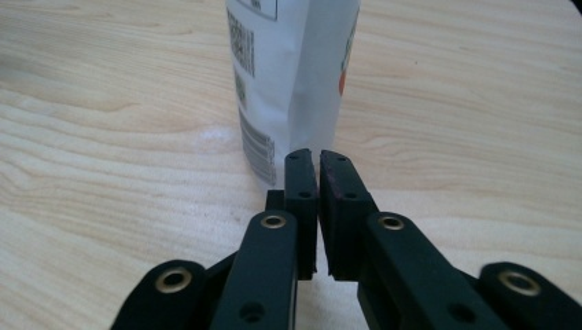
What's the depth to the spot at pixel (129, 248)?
127mm
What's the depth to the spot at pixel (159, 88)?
198mm
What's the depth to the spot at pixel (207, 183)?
150mm
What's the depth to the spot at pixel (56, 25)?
248mm
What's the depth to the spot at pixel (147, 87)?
199mm
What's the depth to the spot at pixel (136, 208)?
140mm
